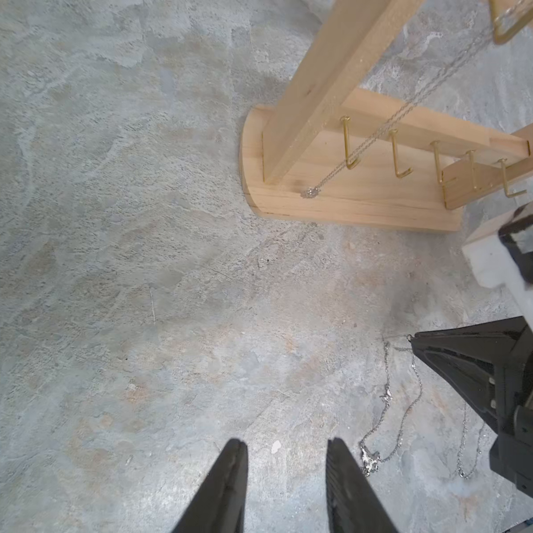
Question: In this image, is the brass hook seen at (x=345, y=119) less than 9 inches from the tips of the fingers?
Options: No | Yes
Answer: Yes

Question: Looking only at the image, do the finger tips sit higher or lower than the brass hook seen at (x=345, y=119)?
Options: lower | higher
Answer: lower

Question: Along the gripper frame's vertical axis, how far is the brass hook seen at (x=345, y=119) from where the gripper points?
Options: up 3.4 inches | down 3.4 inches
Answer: up 3.4 inches

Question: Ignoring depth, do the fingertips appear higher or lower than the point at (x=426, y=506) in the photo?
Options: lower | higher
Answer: higher

